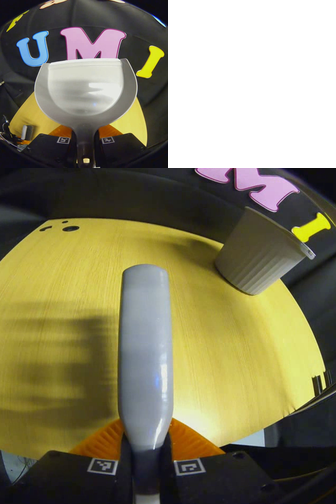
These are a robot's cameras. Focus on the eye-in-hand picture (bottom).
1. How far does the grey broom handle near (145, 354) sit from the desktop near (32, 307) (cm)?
15.6cm
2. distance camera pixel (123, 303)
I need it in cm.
10.8cm
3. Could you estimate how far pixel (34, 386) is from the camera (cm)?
11.3cm
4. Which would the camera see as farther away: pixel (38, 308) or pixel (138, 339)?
pixel (38, 308)
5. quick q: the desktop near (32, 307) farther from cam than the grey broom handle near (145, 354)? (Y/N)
Y
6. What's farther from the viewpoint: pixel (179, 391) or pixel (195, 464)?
pixel (179, 391)
